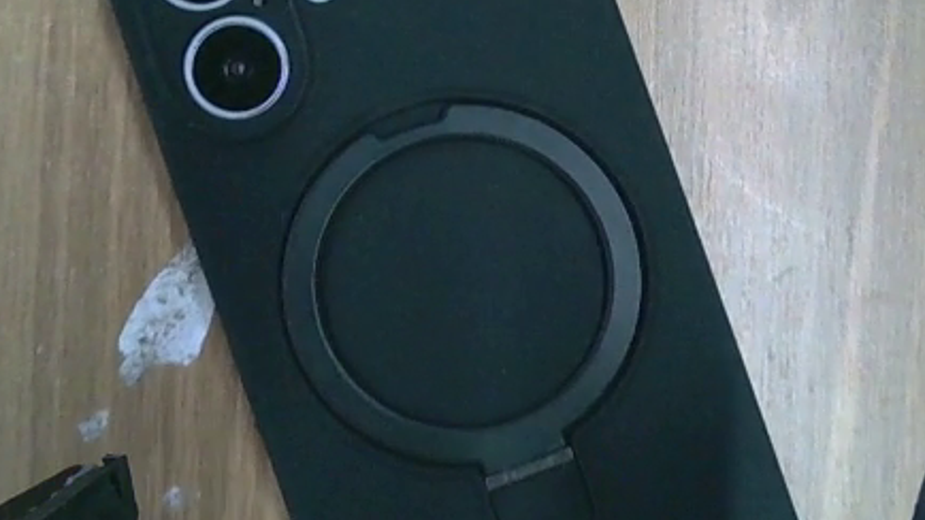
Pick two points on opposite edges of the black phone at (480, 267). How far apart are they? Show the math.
Actual size ≈ 7.6 cm
Edge pixels: (235, 354), (683, 196)
Size in the image = √((683 - 235)² + (354 - 196)²) = 475 px
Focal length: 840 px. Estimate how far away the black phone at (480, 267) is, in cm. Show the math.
Depth = focal length × actual size / size in the image = 840 × 7.6 / 475 = 13.4 cm
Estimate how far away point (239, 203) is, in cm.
13.1
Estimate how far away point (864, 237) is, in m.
0.145
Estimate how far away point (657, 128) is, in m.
0.136
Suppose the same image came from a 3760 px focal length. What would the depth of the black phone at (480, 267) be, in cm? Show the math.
Depth = focal length × actual size / size in the image = 3760 × 7.6 / 475 = 60.2 cm
